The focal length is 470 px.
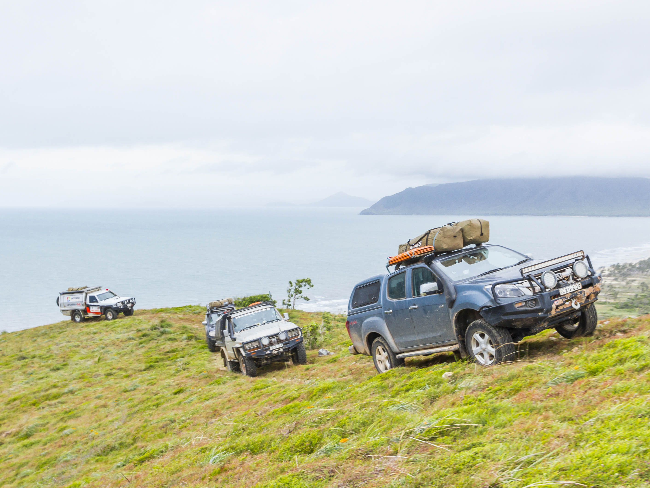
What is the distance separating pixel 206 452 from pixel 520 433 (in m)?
4.78

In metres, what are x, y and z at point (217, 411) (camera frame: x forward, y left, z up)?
(10.61, 2.36, -3.71)

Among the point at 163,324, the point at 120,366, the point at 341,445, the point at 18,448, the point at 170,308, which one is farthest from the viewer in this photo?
the point at 170,308

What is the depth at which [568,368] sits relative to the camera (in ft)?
19.5

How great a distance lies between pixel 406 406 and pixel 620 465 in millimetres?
3396

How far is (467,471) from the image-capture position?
12.5ft

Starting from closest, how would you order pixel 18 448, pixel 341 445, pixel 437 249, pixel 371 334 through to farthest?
pixel 341 445
pixel 437 249
pixel 371 334
pixel 18 448

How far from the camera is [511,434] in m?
4.23

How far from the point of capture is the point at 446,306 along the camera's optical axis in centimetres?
773

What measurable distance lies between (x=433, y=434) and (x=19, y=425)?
15.1 meters

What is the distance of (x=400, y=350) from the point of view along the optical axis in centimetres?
896

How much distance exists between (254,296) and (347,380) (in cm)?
3061

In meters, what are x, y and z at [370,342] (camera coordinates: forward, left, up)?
(9.91, -0.96, -2.06)

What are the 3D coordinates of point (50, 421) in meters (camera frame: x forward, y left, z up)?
(14.88, 8.37, -5.41)

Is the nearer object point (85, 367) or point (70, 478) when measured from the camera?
point (70, 478)

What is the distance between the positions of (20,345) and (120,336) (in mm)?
7439

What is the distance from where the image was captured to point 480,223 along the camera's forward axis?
8.58 meters

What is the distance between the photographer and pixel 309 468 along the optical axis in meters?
5.06

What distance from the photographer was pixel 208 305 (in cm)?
2362

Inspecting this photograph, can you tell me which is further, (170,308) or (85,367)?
(170,308)

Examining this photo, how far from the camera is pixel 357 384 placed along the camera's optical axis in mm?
8844

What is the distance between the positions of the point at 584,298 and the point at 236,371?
1244 centimetres

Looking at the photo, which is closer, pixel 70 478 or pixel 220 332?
pixel 70 478
